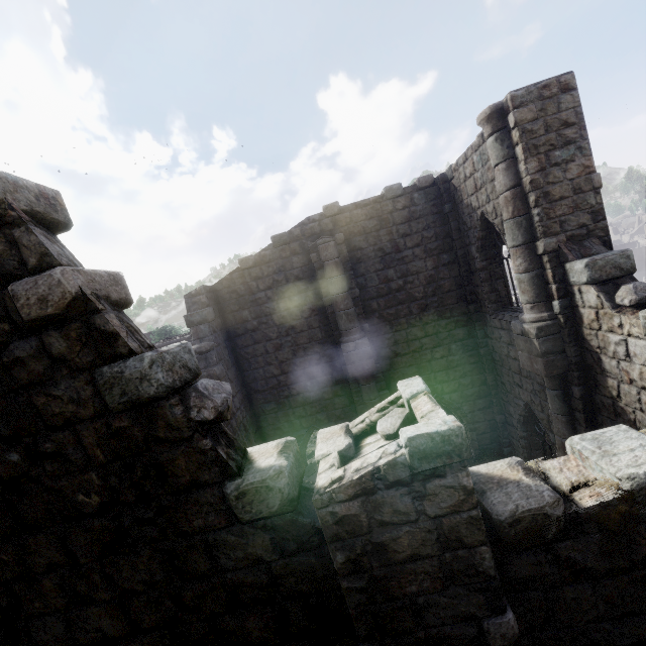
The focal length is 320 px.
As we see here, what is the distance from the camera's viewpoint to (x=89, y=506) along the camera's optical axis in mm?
3225

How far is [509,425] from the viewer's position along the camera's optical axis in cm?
1180

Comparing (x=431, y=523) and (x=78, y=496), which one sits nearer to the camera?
(x=431, y=523)

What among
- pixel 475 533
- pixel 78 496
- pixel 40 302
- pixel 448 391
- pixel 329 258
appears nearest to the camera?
pixel 475 533

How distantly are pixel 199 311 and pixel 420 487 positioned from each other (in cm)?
999

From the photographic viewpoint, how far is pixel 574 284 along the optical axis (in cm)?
656

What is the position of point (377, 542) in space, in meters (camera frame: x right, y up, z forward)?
(0.45, -1.84, 2.70)

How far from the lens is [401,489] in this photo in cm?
263

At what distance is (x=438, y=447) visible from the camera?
2.53 m

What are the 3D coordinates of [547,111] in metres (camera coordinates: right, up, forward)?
(4.50, 4.24, 6.47)

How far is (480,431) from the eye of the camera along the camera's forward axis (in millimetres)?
12531

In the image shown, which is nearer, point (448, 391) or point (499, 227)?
point (499, 227)

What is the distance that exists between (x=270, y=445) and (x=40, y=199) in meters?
3.46

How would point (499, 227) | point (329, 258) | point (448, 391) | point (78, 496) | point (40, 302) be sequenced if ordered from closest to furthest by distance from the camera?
point (40, 302) < point (78, 496) < point (499, 227) < point (329, 258) < point (448, 391)

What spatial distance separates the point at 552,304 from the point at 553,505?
5463mm

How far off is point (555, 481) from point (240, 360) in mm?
10915

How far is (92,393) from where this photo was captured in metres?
3.06

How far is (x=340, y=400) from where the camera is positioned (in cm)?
1273

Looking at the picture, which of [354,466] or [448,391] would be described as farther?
[448,391]

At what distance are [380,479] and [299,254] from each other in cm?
1025

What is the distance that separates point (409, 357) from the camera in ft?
40.4

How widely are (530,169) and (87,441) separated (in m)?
8.56

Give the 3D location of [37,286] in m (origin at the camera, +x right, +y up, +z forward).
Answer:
(-2.53, 0.33, 2.87)
